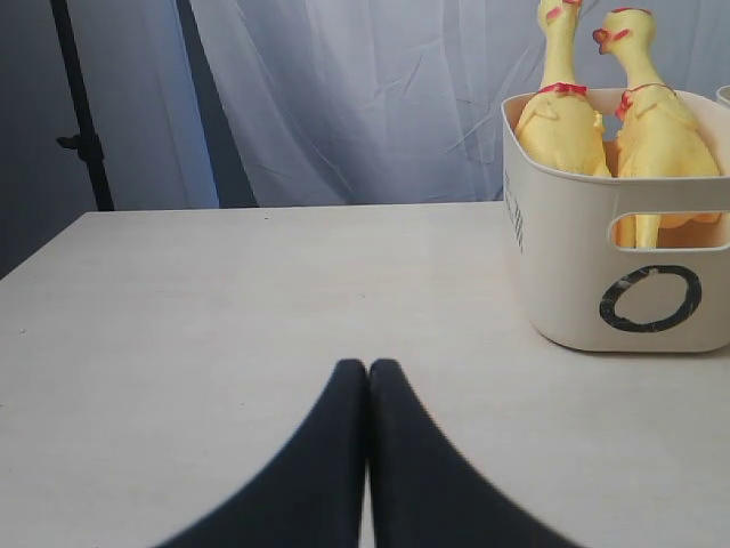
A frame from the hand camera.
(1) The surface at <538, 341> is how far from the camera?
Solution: approximately 44.4 centimeters
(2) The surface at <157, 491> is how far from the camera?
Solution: approximately 34.0 centimeters
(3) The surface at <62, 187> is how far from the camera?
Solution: approximately 118.3 centimeters
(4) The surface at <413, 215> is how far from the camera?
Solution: approximately 66.7 centimeters
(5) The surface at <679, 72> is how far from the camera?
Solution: approximately 73.2 centimeters
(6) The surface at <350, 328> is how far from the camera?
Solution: approximately 47.4 centimeters
